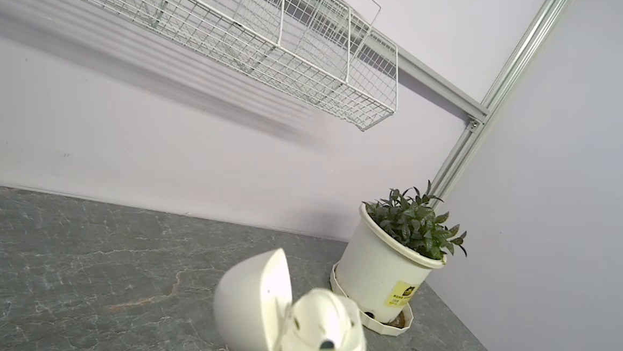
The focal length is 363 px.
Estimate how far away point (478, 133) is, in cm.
89.5
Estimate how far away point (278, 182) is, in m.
0.714
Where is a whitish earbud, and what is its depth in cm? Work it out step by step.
Pixel: (321, 318)
Endpoints: (300, 299), (343, 343)
Apparent size = √((343 - 300)² + (343 - 299)²) = 62 px
Real size ≈ 1.4 cm
Depth = focal length × real size / apparent size = 363 × 1.4 / 62 = 8.2 cm
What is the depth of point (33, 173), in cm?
51.2
